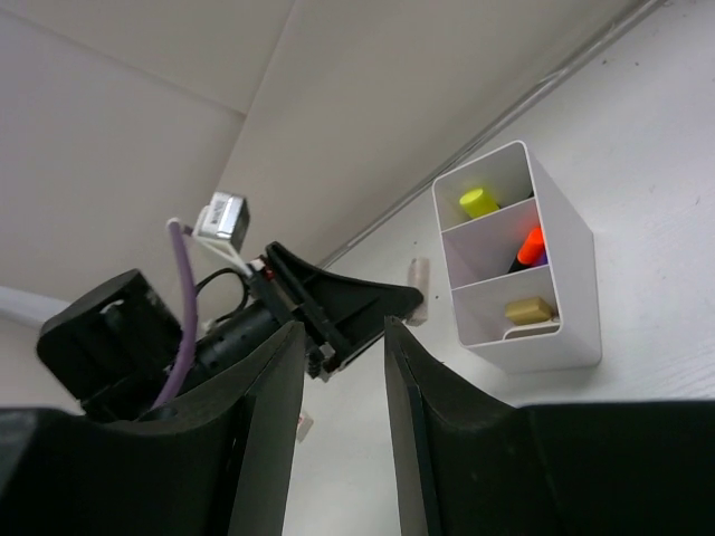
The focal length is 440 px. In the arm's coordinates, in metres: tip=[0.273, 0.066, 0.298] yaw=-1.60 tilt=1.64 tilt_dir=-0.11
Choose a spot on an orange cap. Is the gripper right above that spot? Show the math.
Orange cap: pixel (532, 250)
Where the gripper would land: (663, 514)
Gap right in the picture ~ 0.013 m (measured in the arm's xy plane; from this camera angle, the point appears left of the landing spot)
Gap up in the picture ~ 0.181 m
Picture right, in the arm's axes = (cos(yaw), sin(yaw)) = (cos(-1.60), sin(-1.60)) = (-0.029, -1.000)
Picture up, in the arm's axes = (-sin(yaw), cos(yaw)) = (1.000, -0.029)
Move = gap right * picture right + gap up * picture up = 0.013 * (-0.029, -1.000) + 0.181 * (1.000, -0.029) = (0.181, -0.018) m
New position = tip + move = (0.273, 0.066) + (0.181, -0.018) = (0.454, 0.048) m
Distance to move = sqrt(0.181**2 + (-0.018)**2) = 0.182 m
Lined up (within 0.02 m)? 0.182 >= 0.02, so no
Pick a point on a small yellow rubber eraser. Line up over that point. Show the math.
Small yellow rubber eraser: pixel (532, 309)
Where the gripper would land: (663, 514)
Gap right in the picture ~ -0.014 m
Gap up in the picture ~ 0.150 m
Picture right, in the arm's axes = (cos(yaw), sin(yaw)) = (cos(-1.60), sin(-1.60)) = (-0.029, -1.000)
Picture up, in the arm's axes = (-sin(yaw), cos(yaw)) = (1.000, -0.029)
Move = gap right * picture right + gap up * picture up = -0.014 * (-0.029, -1.000) + 0.150 * (1.000, -0.029) = (0.150, 0.010) m
New position = tip + move = (0.273, 0.066) + (0.150, 0.010) = (0.423, 0.076) m
Distance to move = sqrt(0.150**2 + 0.010**2) = 0.150 m
Lined up to begin with (within 0.02 m)? 0.150 >= 0.02, so no
